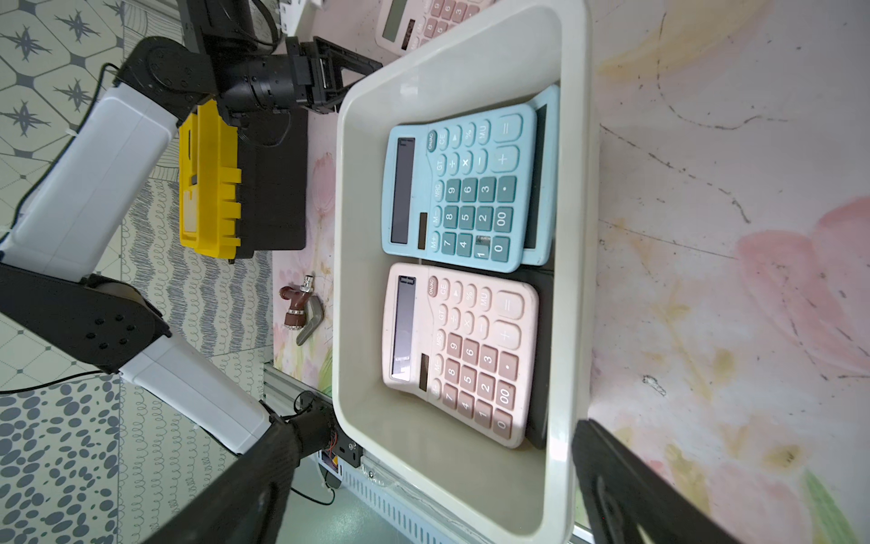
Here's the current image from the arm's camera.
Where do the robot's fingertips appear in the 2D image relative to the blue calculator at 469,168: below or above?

In the 2D image, the robot's fingertips are below the blue calculator at 469,168.

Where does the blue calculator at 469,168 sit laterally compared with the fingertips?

To line the gripper up with the blue calculator at 469,168, it needs to move 3.0 centimeters right.

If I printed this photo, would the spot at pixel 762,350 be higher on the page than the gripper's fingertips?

Yes.

